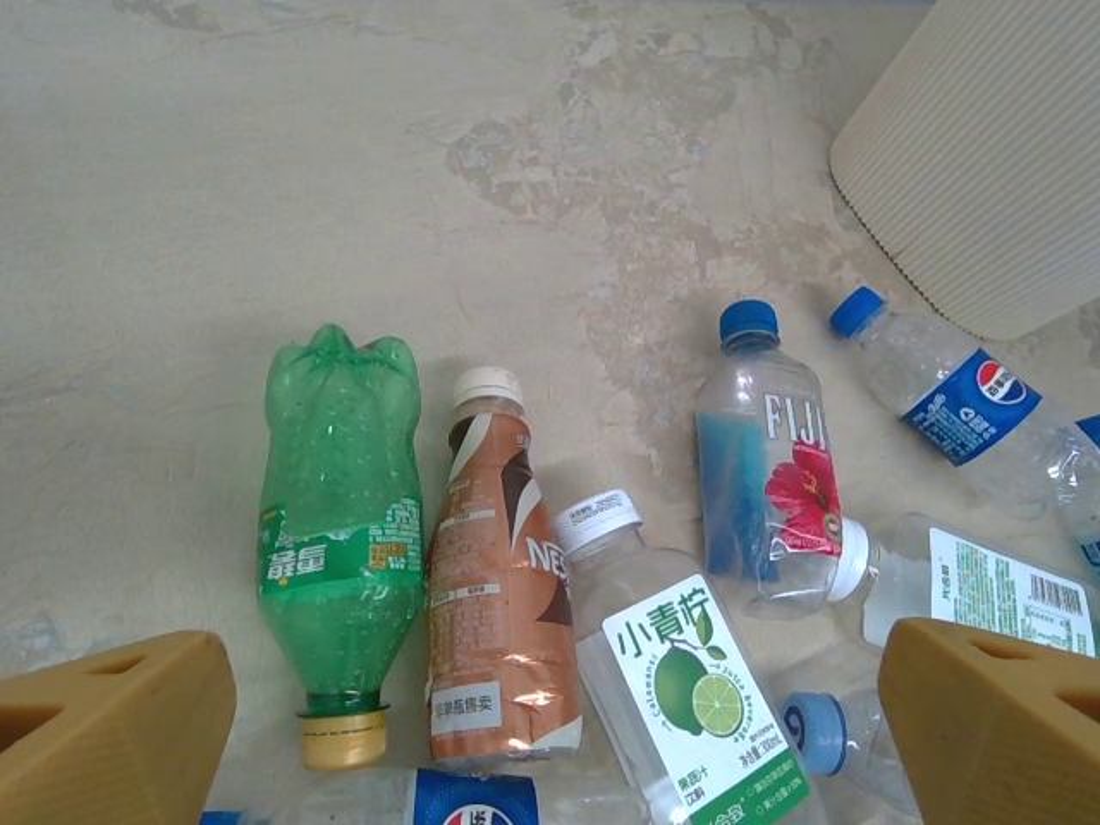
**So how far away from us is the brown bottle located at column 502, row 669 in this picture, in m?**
0.226 m

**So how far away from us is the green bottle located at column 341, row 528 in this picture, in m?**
0.236 m

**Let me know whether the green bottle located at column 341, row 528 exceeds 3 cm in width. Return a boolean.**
True

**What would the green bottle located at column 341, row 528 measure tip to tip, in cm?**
15.8 cm

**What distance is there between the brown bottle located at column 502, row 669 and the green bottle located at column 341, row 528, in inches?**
2.9 in

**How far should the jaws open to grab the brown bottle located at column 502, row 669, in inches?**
2.0 in

